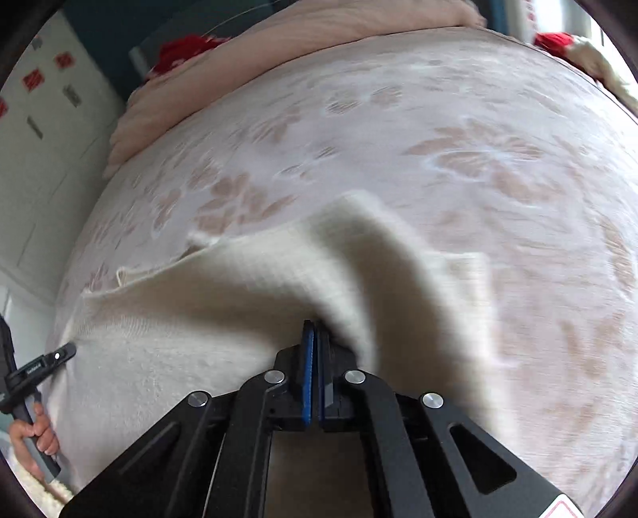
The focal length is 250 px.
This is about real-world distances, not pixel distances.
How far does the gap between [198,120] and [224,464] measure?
73.2 centimetres

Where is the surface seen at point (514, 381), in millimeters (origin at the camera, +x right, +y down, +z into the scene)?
(105, 61, 93)

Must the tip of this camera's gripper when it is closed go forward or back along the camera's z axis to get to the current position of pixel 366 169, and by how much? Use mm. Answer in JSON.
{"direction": "forward", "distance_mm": 73}

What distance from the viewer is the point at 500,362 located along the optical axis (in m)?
0.10

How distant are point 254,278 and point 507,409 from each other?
0.16 metres

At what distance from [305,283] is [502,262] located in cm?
12.4

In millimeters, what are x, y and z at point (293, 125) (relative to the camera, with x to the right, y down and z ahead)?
(-37, -192, 292)

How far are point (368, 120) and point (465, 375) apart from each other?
0.877 ft

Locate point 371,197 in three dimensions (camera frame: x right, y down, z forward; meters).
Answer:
(0.039, -0.055, 0.184)

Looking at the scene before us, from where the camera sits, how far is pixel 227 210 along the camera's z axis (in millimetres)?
235

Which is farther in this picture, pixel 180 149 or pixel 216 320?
pixel 180 149

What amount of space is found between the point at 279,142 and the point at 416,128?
16.4 centimetres

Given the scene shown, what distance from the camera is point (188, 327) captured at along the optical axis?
15.2 centimetres

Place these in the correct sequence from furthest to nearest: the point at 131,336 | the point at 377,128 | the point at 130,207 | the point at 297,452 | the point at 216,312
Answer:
1. the point at 130,207
2. the point at 377,128
3. the point at 131,336
4. the point at 216,312
5. the point at 297,452

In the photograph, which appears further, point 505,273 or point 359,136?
point 359,136

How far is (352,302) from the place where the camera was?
0.12 m

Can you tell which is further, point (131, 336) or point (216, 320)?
point (131, 336)

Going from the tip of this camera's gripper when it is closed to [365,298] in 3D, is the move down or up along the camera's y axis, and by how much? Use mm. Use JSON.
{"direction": "up", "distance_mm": 22}

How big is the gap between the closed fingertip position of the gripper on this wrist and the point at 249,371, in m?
0.05

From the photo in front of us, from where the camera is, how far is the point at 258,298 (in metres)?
0.13

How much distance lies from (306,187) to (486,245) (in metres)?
0.15

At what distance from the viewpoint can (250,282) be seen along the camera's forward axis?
5.06 inches

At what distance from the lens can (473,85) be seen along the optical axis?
0.24 meters

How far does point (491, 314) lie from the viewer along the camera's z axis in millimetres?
116

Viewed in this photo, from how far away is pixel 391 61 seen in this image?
0.36m

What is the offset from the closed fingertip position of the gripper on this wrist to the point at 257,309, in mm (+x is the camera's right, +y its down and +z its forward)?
(-36, -14, 4)

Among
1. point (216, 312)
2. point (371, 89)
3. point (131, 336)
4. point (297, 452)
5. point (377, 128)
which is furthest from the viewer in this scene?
point (371, 89)
